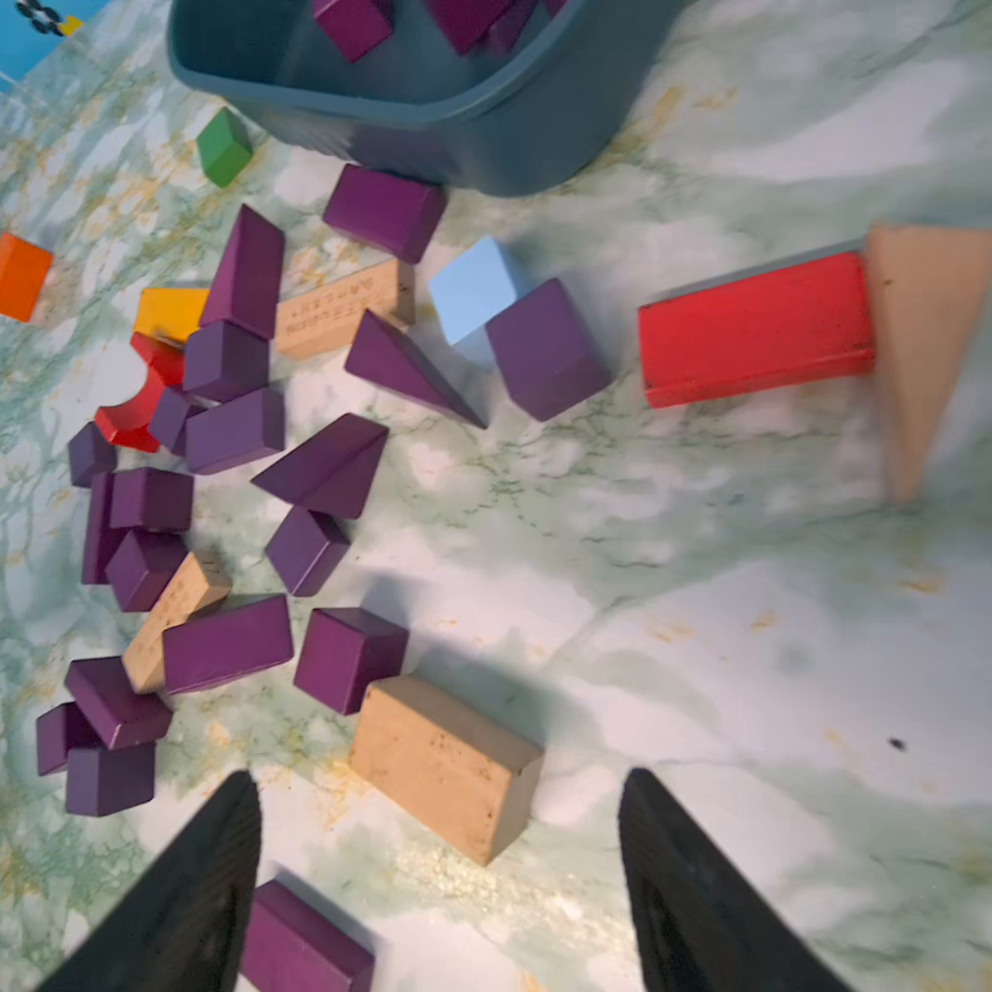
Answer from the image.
Which way is the tan block from the fingertips, left or right, and how far? -> Right by 0.6cm.
Report the depth value at the tan block. -> About 17.5cm.
